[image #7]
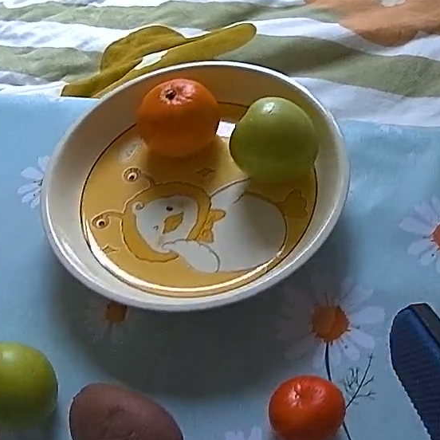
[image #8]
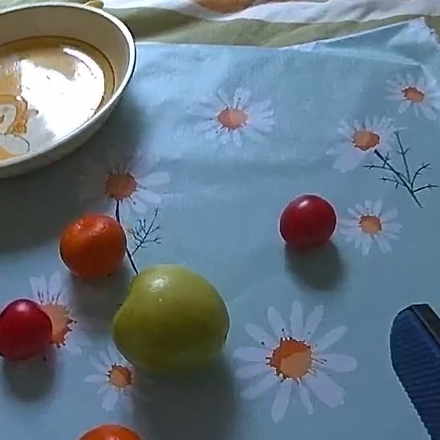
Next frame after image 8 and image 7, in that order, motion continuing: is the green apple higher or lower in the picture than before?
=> Higher
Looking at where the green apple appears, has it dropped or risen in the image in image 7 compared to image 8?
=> Risen
